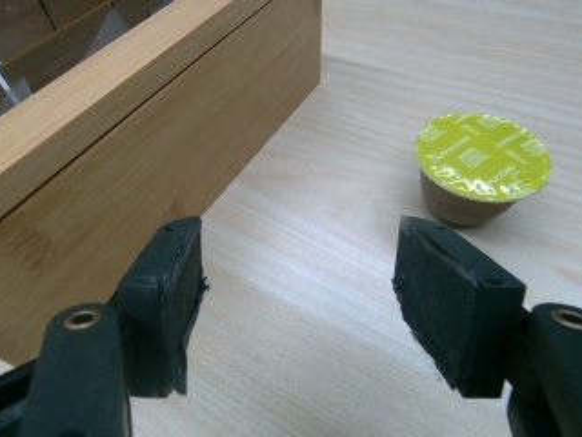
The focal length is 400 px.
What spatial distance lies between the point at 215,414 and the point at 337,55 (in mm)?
246

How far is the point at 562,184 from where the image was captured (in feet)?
0.671

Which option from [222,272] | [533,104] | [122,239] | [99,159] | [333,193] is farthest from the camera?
[533,104]

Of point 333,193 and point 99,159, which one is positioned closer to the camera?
point 99,159

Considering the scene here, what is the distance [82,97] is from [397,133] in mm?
170

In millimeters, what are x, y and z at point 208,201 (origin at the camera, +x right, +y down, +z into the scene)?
(-43, -9, 201)

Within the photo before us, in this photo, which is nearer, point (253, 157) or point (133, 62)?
point (133, 62)

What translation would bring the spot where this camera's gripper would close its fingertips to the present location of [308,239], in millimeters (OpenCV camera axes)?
(7, 4, 77)

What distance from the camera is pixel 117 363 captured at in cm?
5.4

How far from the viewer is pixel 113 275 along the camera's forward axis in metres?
0.158

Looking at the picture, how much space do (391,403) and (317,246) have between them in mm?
73

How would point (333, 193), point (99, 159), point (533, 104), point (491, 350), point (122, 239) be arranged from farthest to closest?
point (533, 104) → point (333, 193) → point (122, 239) → point (99, 159) → point (491, 350)

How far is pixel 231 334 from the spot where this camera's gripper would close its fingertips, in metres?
0.070

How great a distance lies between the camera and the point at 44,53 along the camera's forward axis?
0.568ft

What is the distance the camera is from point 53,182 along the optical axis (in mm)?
118

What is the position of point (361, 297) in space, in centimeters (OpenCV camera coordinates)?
(2.9, 3.4, 17.1)

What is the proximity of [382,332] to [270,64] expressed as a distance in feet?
0.460

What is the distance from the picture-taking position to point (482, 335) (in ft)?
0.236

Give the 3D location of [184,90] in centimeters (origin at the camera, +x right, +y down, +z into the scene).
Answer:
(-4.3, -5.1, 15.5)

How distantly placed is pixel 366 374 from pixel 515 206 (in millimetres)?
113

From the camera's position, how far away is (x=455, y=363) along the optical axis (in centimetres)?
7.6

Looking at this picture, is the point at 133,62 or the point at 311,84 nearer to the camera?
the point at 133,62

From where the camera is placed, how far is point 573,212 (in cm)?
19.4

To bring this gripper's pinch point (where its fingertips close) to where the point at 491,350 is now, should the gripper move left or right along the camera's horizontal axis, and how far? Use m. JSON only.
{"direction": "right", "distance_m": 0.035}

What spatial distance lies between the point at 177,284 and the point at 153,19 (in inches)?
4.95

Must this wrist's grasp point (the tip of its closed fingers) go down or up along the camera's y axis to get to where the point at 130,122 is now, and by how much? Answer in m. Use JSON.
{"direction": "up", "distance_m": 0.040}

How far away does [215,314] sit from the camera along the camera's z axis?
0.551 ft
